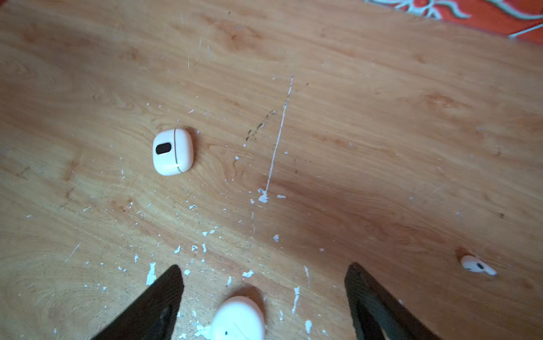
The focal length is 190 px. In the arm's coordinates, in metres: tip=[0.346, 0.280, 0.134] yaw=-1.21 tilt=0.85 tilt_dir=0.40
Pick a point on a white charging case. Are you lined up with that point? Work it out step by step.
White charging case: at (172, 144)
Spot straight below the gripper: (268, 258)
Error right in the image ≈ -0.110 m
Error up in the image ≈ 0.114 m
Image right, in the arm's axes = (cos(yaw), sin(yaw)) = (cos(-1.21), sin(-1.21)) = (0.353, -0.936)
Image up, in the arm's axes = (-sin(yaw), cos(yaw)) = (0.936, 0.353)
Move = error right × image right + error up × image up = -0.110 × (0.353, -0.936) + 0.114 × (0.936, 0.353) = (0.068, 0.143) m
New position = tip + move = (0.346, 0.280) + (0.068, 0.143) = (0.414, 0.423) m
Length of the move = √(0.068² + 0.143²) = 0.158 m
Lined up (within 0.02 m)? 0.158 ≥ 0.02, so no
